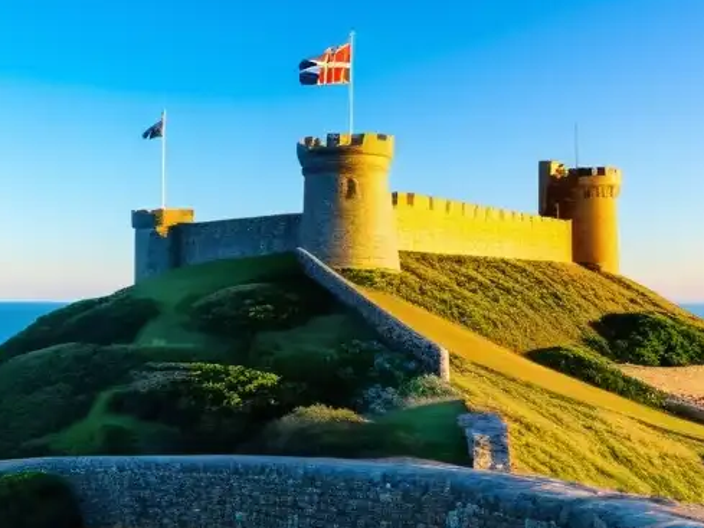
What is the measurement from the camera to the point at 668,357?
51.1 metres

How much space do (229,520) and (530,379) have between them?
67.8ft

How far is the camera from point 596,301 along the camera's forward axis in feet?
203

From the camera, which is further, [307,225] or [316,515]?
[307,225]

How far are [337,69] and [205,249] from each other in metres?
19.6

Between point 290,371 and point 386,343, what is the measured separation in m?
4.40

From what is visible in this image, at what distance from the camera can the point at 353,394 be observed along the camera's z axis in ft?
96.2

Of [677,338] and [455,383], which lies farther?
[677,338]

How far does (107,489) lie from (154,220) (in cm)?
3826

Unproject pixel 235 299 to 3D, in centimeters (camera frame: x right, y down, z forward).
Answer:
(-507, 158, 4148)

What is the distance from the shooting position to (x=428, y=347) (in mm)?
31245

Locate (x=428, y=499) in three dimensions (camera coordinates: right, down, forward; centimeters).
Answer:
(96, 302, 1244)

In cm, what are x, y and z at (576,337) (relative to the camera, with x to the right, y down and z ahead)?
(1193, 396, 5292)

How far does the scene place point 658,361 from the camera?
5031cm

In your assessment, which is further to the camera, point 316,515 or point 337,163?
point 337,163

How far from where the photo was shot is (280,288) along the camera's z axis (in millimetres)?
42562

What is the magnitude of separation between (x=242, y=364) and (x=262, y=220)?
19.6 m

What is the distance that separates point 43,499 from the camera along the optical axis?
20591 mm

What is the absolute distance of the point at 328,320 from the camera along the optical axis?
38.7 m

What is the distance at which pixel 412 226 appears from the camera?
57.0 meters

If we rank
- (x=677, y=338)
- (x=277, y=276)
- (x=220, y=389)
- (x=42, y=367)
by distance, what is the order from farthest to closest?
(x=677, y=338), (x=277, y=276), (x=42, y=367), (x=220, y=389)

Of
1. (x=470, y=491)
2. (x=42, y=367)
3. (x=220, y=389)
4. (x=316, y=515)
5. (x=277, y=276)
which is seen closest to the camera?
(x=470, y=491)

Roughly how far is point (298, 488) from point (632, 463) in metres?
11.8
